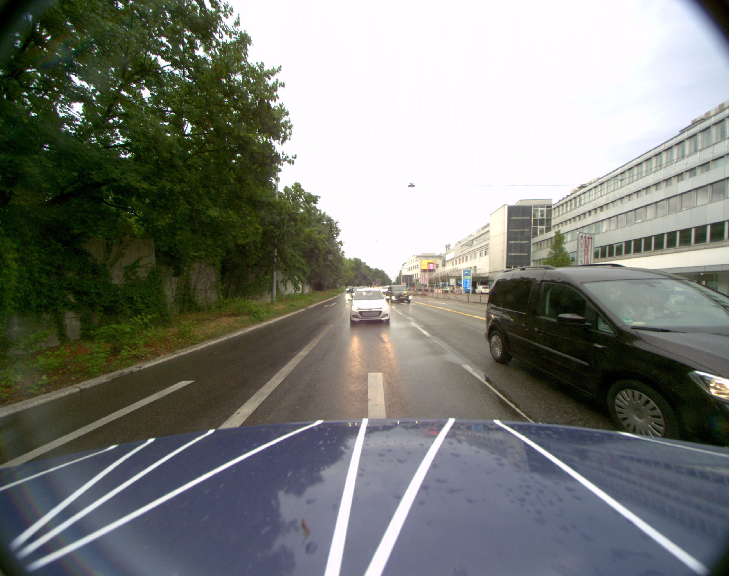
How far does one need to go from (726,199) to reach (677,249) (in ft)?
16.8

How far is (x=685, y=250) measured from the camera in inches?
943

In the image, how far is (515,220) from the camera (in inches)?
2107

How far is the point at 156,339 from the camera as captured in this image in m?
7.19

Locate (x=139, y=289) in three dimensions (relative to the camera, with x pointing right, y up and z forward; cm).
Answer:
(-743, 5, 840)

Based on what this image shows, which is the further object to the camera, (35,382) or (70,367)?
(70,367)

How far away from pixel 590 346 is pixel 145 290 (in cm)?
1139

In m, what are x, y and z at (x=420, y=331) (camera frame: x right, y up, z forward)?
(1.96, -1.47, 9.25)

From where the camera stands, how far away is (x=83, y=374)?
479cm

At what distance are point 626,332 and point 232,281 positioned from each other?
17.7 m

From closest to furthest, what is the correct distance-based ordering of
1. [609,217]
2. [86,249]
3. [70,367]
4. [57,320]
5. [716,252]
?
[70,367], [57,320], [86,249], [716,252], [609,217]

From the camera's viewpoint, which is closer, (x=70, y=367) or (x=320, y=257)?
(x=70, y=367)

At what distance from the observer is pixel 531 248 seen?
53.1 metres

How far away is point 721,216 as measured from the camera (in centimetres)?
2116

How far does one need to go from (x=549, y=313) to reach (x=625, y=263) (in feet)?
128

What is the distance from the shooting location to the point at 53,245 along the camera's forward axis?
6691 millimetres

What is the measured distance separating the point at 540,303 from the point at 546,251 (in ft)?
180

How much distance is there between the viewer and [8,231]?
573 centimetres

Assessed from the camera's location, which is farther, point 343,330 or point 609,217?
point 609,217

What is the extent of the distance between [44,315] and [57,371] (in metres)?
3.08

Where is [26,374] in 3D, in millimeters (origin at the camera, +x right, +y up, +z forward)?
(-6397, -1564, 4817)

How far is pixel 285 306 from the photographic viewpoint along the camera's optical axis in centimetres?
1830

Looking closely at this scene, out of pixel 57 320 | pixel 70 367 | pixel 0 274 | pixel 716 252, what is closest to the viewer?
pixel 0 274
